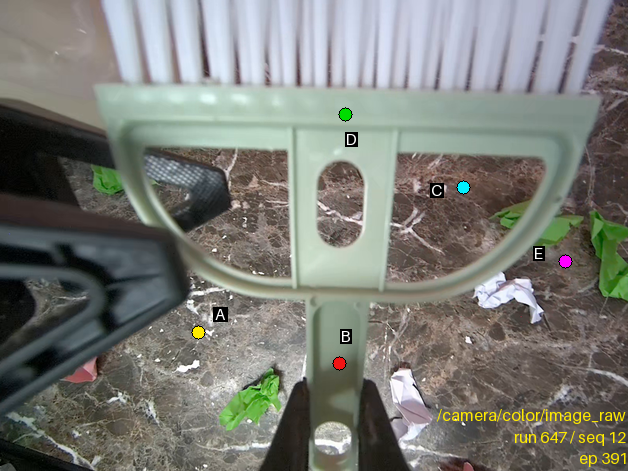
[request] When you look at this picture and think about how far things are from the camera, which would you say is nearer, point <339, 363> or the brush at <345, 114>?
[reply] The brush at <345, 114>
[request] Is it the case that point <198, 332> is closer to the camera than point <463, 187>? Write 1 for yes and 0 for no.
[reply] 0
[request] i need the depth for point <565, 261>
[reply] ~257 mm
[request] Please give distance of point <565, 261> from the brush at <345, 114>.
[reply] ~327 mm
